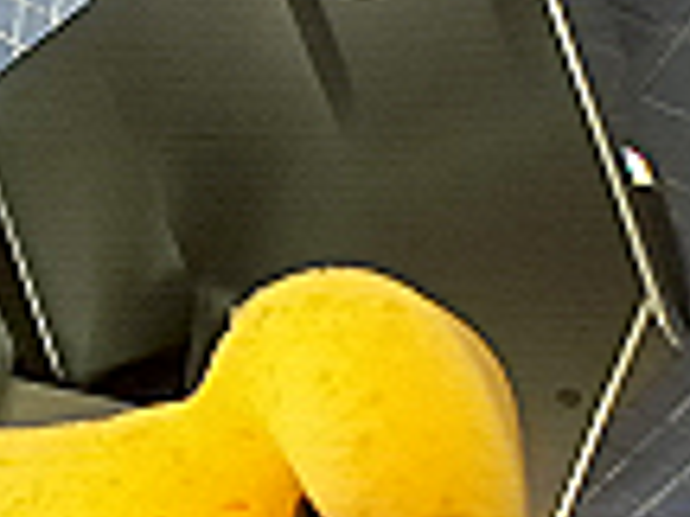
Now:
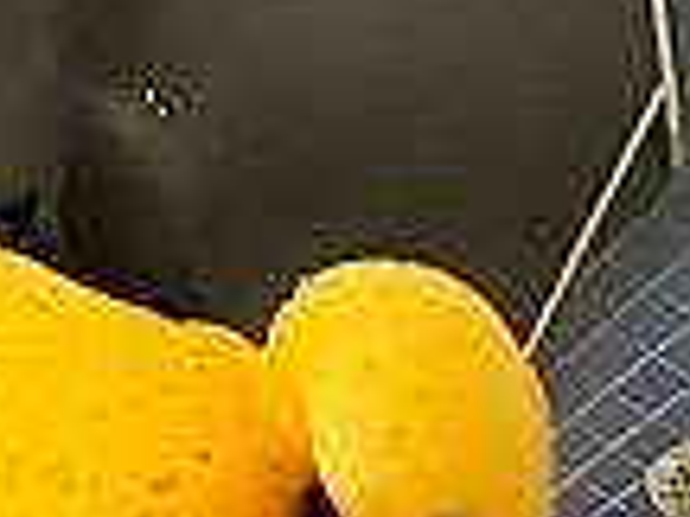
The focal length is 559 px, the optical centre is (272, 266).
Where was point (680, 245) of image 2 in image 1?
out of view
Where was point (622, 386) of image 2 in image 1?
out of view
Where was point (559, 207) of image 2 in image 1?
[579, 381]
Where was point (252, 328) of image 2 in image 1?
hidden
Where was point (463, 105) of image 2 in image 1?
[493, 307]
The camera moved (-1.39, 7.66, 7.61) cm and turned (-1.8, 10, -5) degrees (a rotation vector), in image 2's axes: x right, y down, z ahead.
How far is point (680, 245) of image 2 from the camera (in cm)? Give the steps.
Same point in image 1: out of view, so can't triangulate
Depth ≈ 49.7 cm
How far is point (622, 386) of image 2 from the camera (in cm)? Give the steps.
Same point in image 1: out of view, so can't triangulate
Depth ≈ 57.3 cm
